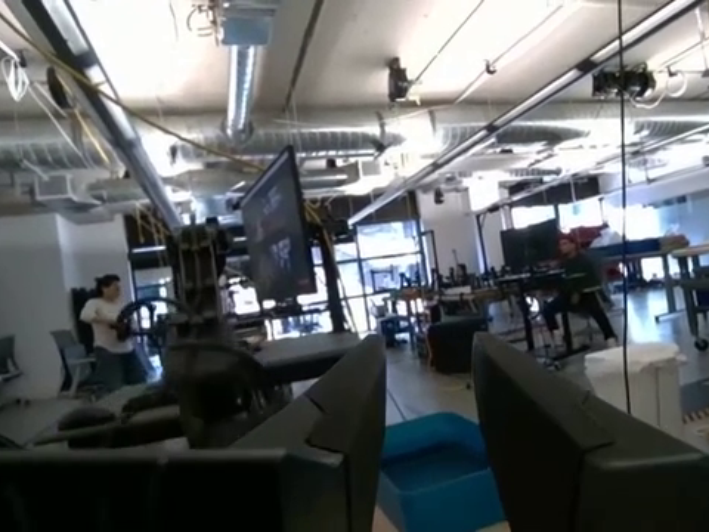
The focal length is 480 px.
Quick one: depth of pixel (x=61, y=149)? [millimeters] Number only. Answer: 4100
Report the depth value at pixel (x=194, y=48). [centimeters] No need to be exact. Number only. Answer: 331
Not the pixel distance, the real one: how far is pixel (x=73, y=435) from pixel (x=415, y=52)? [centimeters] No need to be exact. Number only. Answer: 354
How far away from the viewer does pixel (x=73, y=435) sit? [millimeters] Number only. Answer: 1087
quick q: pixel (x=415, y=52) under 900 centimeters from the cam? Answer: Yes.
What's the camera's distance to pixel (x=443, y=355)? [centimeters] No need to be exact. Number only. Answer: 477
